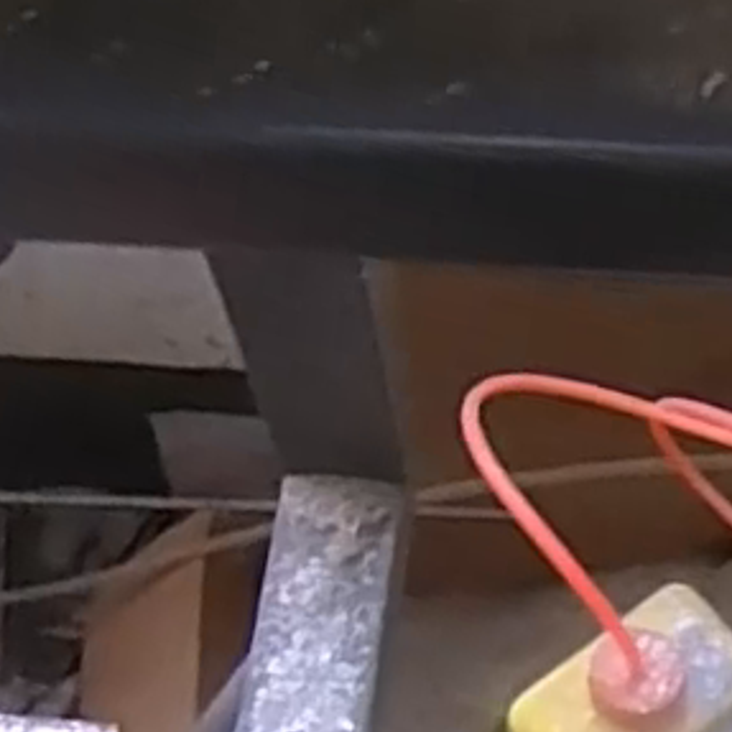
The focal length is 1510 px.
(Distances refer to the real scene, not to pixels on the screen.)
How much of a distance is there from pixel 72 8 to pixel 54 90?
1.1 cm

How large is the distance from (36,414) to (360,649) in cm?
70.0

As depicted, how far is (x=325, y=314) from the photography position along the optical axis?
63.9 cm

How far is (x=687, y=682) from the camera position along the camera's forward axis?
0.609m

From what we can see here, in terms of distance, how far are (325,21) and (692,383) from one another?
766 millimetres

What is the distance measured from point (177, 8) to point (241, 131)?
1.8 centimetres

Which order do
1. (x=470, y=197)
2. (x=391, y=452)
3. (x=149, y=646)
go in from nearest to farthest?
(x=470, y=197), (x=391, y=452), (x=149, y=646)

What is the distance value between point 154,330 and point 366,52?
1.045 metres

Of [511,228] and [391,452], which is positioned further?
[391,452]

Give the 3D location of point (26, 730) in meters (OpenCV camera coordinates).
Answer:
(-0.149, 0.161, 0.680)

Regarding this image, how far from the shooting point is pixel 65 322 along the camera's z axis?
1221 millimetres

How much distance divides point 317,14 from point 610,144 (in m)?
0.041

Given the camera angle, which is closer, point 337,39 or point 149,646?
point 337,39

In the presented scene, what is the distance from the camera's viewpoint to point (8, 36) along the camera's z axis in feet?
0.653

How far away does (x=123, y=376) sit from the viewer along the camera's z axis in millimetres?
1310

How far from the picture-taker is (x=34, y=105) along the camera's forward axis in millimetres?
198

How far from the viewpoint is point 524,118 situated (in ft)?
0.609

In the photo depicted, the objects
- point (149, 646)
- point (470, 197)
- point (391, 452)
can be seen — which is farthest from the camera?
point (149, 646)

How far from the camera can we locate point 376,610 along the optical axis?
703 mm

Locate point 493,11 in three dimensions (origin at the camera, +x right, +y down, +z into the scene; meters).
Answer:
(0.016, -0.045, 0.192)

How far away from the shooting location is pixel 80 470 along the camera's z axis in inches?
54.67

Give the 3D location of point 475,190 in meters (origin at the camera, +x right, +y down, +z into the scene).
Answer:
(0.014, -0.022, 0.191)
